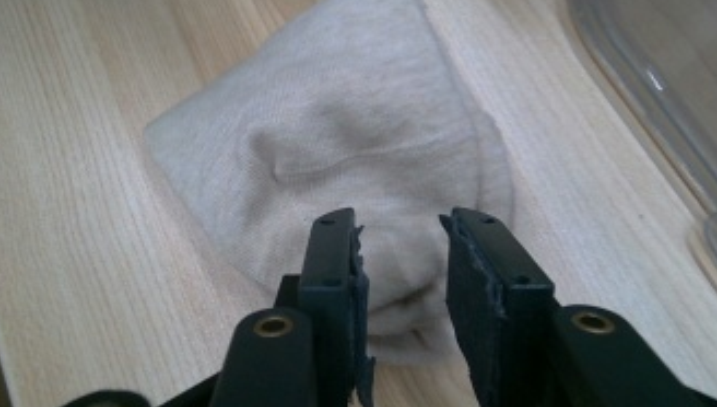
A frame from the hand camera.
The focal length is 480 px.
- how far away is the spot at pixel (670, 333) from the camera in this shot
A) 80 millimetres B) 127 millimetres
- B
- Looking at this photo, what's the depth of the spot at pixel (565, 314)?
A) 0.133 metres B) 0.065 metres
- B
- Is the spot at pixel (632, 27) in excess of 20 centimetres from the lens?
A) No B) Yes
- A
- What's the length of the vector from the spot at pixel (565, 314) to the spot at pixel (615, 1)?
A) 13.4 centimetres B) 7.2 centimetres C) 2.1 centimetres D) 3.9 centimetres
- A
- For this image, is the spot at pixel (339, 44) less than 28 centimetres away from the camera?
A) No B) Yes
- B
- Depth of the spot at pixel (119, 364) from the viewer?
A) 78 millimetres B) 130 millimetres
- B
